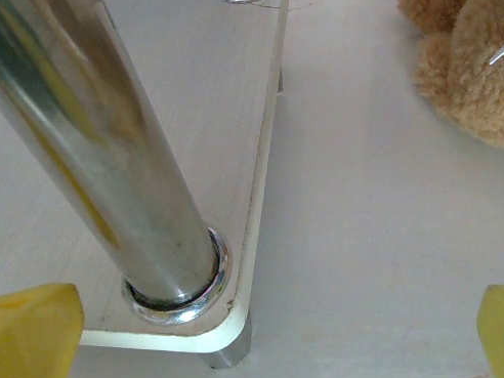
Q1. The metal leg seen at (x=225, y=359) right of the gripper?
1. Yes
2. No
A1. 2

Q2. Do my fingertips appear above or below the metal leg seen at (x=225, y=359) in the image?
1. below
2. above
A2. 2

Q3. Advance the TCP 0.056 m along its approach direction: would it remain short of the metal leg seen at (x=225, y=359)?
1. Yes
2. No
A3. 2

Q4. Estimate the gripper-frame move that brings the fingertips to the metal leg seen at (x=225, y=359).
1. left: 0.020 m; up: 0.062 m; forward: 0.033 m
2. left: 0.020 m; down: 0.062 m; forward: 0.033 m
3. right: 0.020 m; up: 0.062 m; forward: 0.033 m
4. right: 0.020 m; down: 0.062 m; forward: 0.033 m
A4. 2

